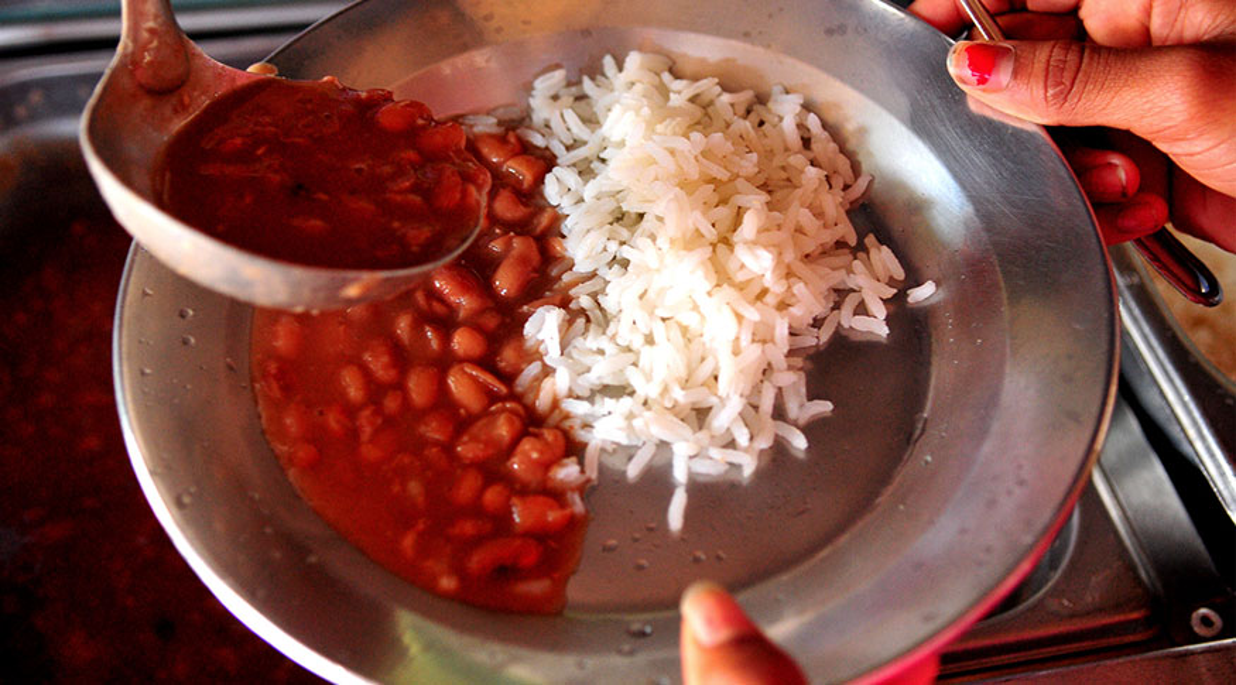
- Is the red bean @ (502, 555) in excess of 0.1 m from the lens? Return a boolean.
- True
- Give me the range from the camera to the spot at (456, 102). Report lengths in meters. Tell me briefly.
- 0.299 m, roughly.
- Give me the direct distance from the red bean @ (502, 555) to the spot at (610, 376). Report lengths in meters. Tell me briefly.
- ~0.050 m
